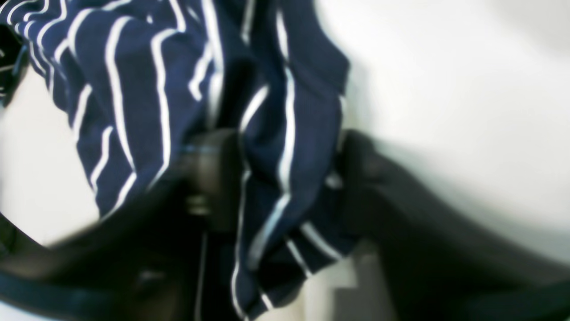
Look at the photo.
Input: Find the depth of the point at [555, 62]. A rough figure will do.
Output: Close to 3 in.
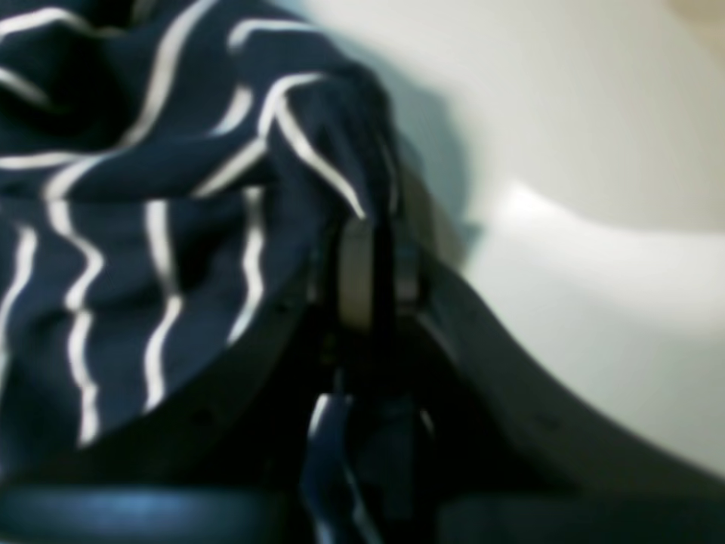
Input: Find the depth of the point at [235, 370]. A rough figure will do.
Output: Close to 3 in.
